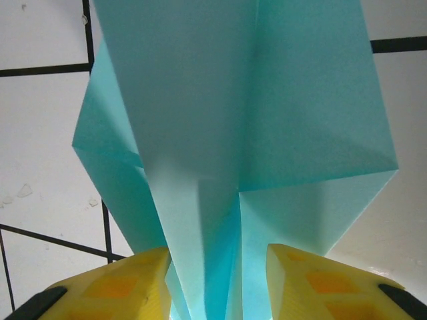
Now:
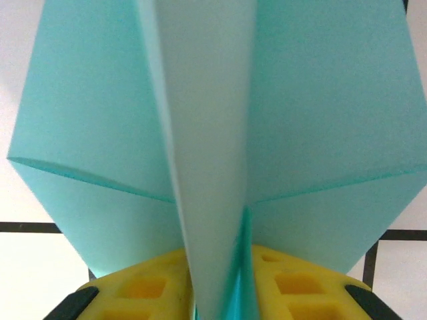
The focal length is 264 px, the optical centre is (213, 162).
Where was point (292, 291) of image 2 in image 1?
on the gripper
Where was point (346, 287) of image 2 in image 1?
on the gripper
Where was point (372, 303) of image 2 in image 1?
on the gripper
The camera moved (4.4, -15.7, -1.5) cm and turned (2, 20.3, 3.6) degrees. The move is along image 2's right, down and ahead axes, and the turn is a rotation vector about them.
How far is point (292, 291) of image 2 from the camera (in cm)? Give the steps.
Match in image 1: it moves with the camera, so can't triangulate
Depth ~ 7.2 cm
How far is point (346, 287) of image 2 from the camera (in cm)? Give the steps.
Match in image 1: it moves with the camera, so can't triangulate
Depth ~ 6.2 cm
